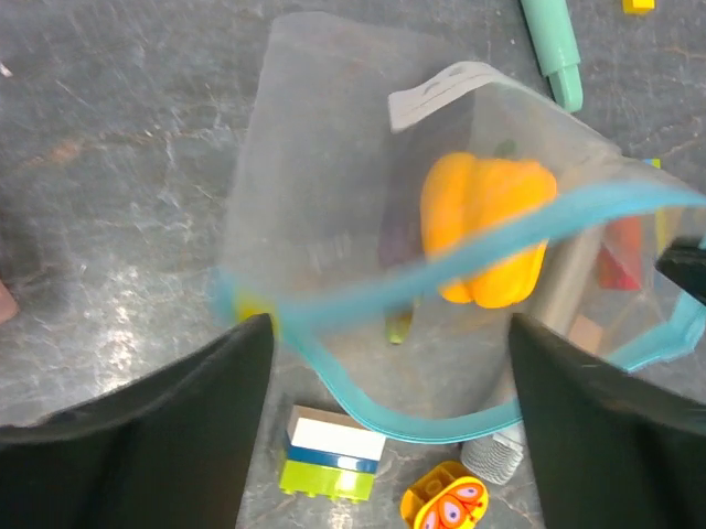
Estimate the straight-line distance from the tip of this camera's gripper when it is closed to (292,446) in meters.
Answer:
0.205

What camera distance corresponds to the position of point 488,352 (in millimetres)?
385

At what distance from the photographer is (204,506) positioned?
9.3 centimetres

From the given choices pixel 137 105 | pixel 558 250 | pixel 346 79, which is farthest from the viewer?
pixel 558 250

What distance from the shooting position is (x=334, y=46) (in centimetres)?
35.7

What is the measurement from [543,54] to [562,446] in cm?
37.4

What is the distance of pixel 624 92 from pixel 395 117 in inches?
9.07

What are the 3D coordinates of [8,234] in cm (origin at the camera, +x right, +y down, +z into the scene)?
(-21.1, -1.9, 31.2)

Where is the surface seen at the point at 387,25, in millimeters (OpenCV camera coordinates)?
(27, -185, 367)

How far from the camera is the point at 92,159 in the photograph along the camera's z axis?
1.056 ft

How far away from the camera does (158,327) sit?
33.1cm

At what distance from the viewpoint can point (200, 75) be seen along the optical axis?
0.336 m

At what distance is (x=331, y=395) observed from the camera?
358 millimetres

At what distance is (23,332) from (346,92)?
26.7 cm

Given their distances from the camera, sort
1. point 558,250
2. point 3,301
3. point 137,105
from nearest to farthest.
point 3,301
point 137,105
point 558,250

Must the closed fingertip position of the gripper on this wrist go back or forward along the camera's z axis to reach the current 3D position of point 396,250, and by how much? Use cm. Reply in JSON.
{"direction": "forward", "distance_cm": 21.5}

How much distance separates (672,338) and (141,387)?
19.9cm

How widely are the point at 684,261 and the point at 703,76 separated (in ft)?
1.321

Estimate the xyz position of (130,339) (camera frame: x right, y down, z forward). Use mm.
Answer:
(-146, 50, 327)

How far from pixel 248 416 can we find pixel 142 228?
0.246m

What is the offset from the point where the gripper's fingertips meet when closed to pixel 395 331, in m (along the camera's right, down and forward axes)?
(0.021, 0.033, 0.220)

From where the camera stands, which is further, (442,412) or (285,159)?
(442,412)

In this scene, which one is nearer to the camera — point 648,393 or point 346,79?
point 648,393

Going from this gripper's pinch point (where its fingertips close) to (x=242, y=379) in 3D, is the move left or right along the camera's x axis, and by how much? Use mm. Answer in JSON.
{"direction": "left", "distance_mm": 38}

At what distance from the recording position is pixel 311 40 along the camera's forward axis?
35.3 centimetres

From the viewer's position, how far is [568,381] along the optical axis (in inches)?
3.52

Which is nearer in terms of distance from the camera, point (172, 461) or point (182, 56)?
point (172, 461)
